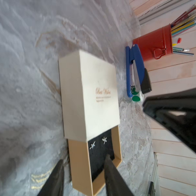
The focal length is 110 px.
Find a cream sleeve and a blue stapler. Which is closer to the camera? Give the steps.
Cream sleeve: pixel (90, 95), depth ≈ 12.5 cm
Blue stapler: pixel (134, 71), depth ≈ 33.3 cm
Compare the depths: 12.5 < 33.3
Closer: cream sleeve
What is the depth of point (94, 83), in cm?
13.3
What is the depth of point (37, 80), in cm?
11.5
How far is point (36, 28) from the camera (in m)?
0.12
